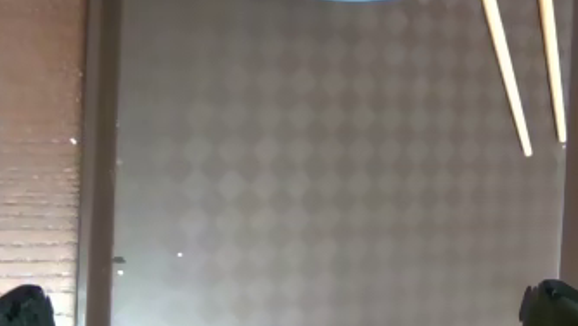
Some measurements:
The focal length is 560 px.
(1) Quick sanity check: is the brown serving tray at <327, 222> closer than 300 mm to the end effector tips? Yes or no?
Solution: yes
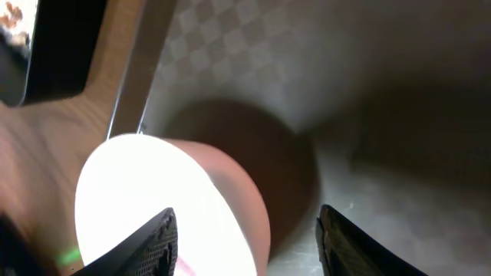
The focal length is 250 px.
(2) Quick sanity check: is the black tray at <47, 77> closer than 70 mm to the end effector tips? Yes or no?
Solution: no
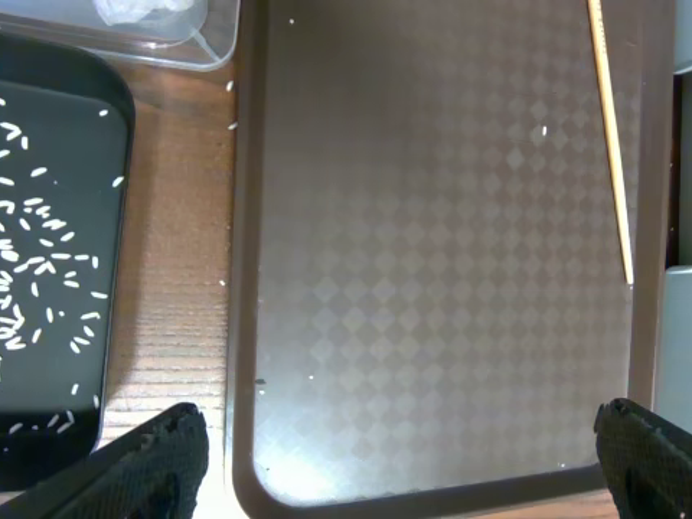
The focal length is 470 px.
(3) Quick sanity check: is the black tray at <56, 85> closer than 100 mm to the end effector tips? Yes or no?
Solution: no
